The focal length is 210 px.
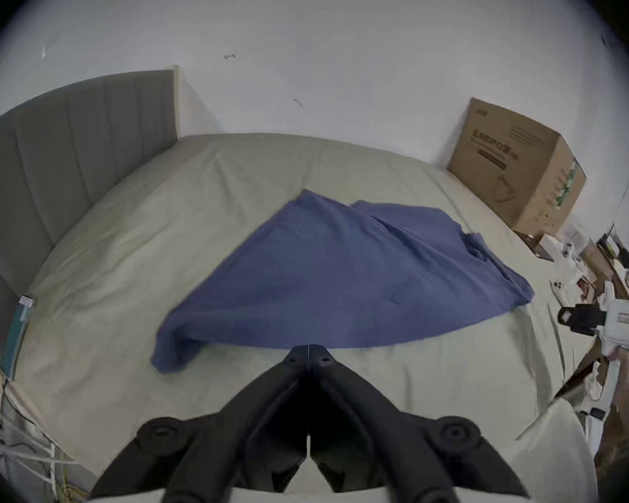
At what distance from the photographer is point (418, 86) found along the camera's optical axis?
0.773 m

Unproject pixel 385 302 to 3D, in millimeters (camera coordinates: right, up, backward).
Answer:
(100, -71, -283)

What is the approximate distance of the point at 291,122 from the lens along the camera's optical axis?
2.941 feet

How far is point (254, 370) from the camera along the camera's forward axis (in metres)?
0.195

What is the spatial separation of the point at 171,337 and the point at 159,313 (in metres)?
0.050

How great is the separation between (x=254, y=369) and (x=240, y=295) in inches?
3.79

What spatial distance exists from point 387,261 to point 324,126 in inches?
33.63

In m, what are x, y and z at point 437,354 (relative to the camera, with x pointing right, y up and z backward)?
(0.168, -0.138, -0.235)

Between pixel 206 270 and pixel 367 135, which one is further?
pixel 367 135

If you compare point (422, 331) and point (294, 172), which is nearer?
point (422, 331)

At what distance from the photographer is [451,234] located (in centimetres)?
44.7

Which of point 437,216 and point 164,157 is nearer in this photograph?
point 437,216

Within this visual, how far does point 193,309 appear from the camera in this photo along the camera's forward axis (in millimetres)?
227

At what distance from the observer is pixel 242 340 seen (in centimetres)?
21.2

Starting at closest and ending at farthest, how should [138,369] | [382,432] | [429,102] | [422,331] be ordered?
[382,432] → [138,369] → [422,331] → [429,102]

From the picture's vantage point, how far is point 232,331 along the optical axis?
215 mm

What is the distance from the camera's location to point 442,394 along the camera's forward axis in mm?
193

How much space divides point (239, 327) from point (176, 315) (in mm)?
80

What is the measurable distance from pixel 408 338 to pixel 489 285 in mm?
251

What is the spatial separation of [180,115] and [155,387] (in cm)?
113.7

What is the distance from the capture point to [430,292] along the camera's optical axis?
1.002ft

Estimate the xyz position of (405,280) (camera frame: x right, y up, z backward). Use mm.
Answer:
(145, -45, -319)

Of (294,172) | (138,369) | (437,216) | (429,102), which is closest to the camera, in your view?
(138,369)
